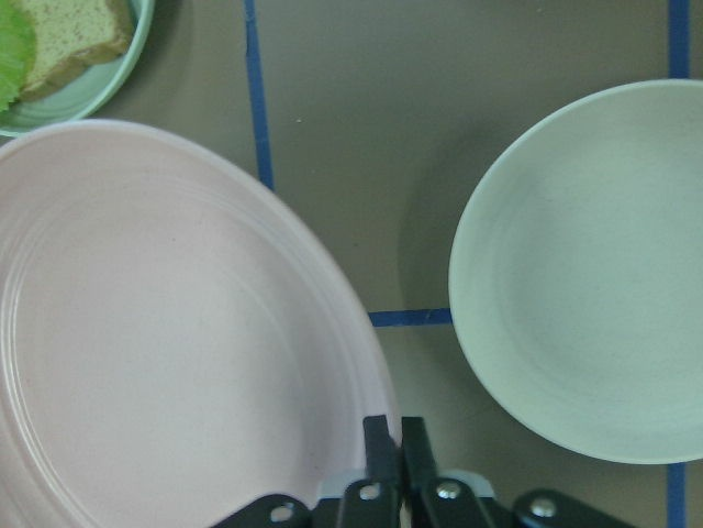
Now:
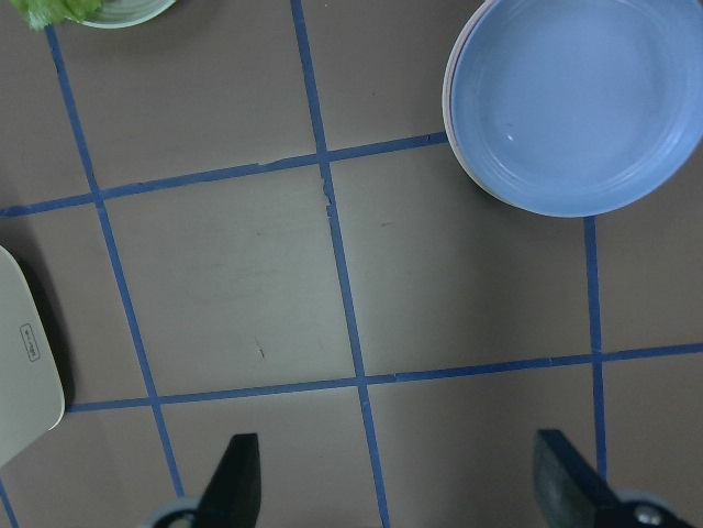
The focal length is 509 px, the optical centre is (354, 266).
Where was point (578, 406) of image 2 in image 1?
out of view
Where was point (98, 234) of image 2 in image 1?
out of view
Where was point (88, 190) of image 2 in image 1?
out of view
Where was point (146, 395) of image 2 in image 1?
out of view
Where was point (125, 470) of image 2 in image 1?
out of view
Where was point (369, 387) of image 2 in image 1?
out of view
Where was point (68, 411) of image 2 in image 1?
out of view
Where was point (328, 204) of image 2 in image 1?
hidden
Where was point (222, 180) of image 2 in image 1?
hidden
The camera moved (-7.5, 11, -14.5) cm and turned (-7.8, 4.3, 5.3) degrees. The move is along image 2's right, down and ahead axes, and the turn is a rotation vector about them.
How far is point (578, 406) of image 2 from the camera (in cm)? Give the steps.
Match in image 1: out of view, so can't triangulate
Depth ≈ 52.6 cm
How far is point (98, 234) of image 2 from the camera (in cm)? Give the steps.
Match in image 1: out of view, so can't triangulate
Depth ≈ 53.7 cm
